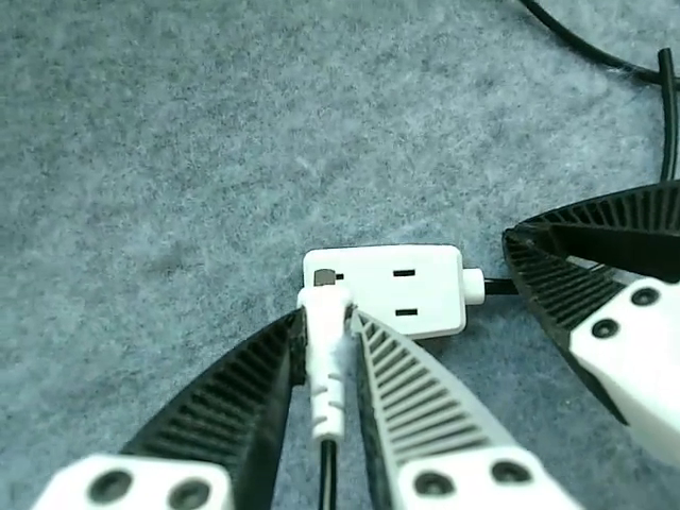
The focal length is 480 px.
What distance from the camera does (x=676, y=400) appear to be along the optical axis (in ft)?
0.281

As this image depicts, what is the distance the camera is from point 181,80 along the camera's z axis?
0.180 meters

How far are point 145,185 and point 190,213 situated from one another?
20 millimetres

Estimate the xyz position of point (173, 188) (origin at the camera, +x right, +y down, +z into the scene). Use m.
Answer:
(-0.060, -0.024, 0.173)

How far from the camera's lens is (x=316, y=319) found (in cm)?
13.1

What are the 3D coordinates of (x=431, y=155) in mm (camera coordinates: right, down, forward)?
(33, -35, 172)

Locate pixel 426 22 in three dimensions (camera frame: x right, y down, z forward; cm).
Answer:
(3.3, -8.7, 18.1)

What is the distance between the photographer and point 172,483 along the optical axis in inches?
2.80

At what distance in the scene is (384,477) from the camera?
80 millimetres

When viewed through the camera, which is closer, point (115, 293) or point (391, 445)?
point (391, 445)

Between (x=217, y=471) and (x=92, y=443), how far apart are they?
0.110m

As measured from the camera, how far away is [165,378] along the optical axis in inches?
6.41

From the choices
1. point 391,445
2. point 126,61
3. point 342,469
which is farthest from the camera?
point 126,61

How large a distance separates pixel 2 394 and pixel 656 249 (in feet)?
0.670

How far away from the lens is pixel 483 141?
172mm

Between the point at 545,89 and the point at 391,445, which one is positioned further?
the point at 545,89

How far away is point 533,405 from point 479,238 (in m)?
0.058

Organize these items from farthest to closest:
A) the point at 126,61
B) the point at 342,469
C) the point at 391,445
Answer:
the point at 126,61 → the point at 342,469 → the point at 391,445

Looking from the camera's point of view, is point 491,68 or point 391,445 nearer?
point 391,445

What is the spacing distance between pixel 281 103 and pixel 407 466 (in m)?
0.138

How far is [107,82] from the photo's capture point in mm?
181

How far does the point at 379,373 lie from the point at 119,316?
0.345 ft

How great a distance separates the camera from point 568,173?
0.170m
